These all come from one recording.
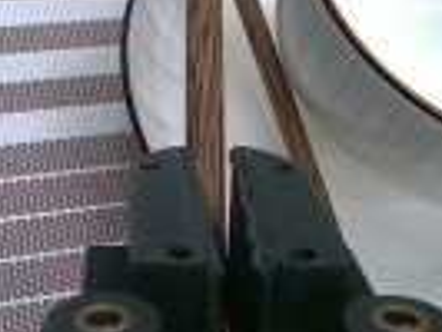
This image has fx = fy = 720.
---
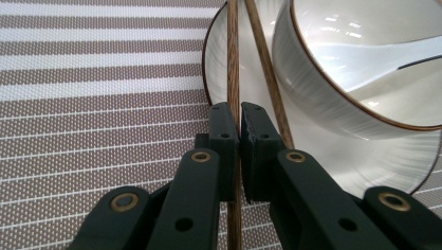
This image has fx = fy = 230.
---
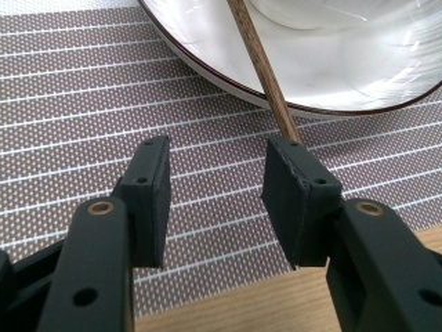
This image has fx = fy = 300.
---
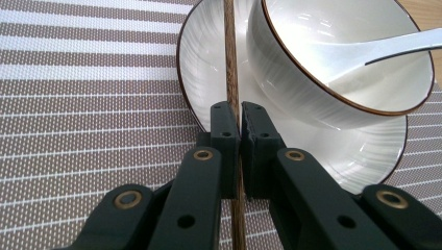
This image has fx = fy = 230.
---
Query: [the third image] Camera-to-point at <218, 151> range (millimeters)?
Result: approximately 141 mm
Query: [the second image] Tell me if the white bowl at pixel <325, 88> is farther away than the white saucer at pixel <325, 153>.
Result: no
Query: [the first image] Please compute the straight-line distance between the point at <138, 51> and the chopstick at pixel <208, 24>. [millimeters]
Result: approximately 90 mm
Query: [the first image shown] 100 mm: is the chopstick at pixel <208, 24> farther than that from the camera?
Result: yes
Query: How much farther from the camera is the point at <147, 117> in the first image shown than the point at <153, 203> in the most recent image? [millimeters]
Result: 140 mm
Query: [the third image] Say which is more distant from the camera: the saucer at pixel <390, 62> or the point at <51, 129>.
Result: the saucer at pixel <390, 62>
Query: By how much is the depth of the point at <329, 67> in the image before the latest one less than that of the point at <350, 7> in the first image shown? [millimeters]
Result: 57 mm
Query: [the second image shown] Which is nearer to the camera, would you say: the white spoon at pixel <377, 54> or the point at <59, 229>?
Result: the point at <59, 229>
